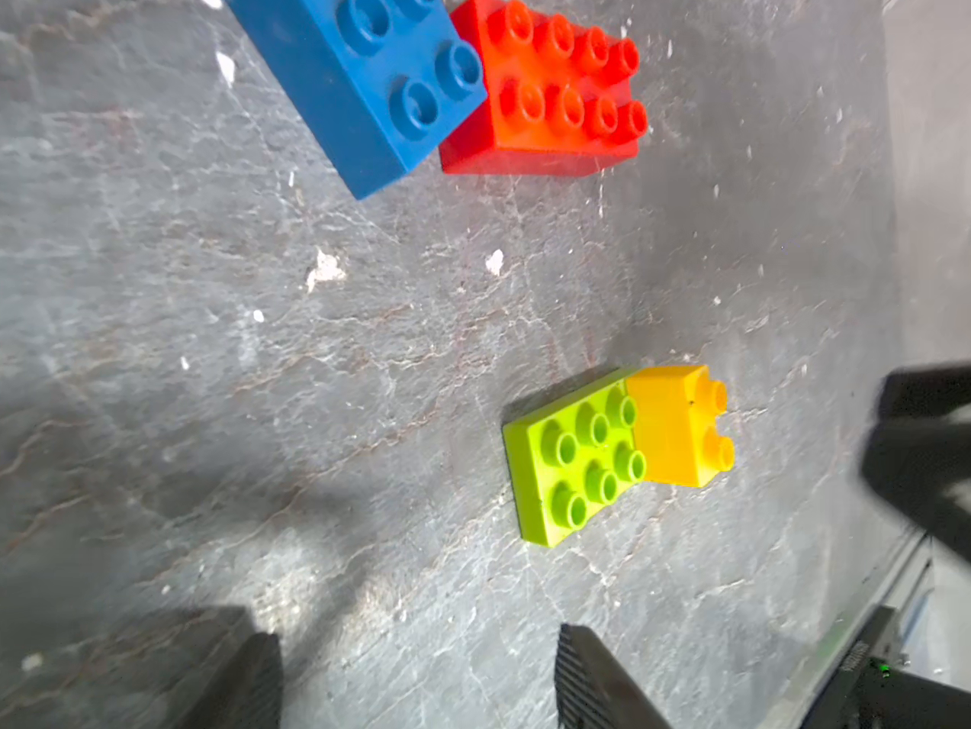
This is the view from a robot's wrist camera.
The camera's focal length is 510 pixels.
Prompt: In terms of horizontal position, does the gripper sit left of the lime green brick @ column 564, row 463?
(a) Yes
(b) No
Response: (a)

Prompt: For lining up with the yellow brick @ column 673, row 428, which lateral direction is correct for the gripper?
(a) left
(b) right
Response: (b)

